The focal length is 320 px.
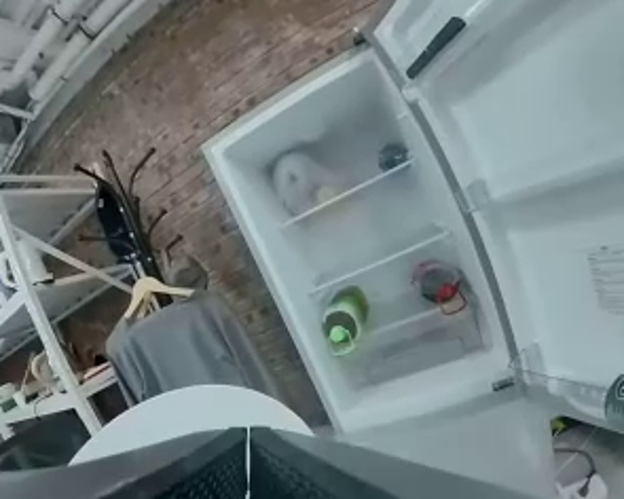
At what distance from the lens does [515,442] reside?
590 millimetres

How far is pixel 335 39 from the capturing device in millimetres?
1175

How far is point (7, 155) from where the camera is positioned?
1.465m

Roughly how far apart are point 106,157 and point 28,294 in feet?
1.848

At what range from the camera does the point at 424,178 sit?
887 millimetres

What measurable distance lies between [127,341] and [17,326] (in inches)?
35.11

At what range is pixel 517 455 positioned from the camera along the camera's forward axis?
1.919 feet

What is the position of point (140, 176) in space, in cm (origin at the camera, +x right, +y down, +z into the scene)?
(-82.9, -37.8, 142.2)

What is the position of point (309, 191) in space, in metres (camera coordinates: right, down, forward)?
(-0.005, -0.184, 1.018)

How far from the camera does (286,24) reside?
3.927 feet

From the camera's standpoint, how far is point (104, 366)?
113.5 centimetres

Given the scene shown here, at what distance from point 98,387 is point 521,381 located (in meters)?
1.323

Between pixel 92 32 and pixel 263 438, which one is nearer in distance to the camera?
pixel 263 438

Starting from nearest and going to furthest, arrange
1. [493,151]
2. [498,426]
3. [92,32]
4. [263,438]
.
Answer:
[263,438] < [493,151] < [498,426] < [92,32]

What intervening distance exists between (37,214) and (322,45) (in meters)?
1.501

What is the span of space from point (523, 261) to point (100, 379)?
54.17 inches

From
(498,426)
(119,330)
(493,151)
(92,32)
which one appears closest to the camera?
(493,151)

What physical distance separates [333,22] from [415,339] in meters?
1.195

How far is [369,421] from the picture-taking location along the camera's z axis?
0.752 metres

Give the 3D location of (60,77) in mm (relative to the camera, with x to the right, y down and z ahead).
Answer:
(-1244, -940, 1245)

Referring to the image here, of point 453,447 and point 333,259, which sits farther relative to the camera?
point 333,259

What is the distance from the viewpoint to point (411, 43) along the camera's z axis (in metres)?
0.501

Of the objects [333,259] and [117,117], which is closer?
[333,259]
